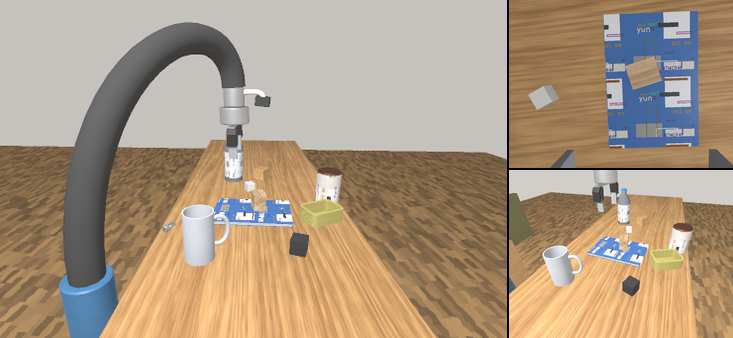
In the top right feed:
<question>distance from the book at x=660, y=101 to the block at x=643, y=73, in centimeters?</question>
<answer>7.6 centimeters</answer>
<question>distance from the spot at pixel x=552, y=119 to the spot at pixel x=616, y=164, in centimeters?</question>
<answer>13.7 centimeters</answer>
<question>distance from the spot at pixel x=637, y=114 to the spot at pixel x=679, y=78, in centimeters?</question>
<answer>9.1 centimeters</answer>
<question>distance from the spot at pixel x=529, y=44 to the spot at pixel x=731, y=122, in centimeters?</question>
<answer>37.0 centimeters</answer>
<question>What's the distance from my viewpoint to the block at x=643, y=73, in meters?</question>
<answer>0.241 meters</answer>
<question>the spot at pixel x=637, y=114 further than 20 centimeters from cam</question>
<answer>yes</answer>
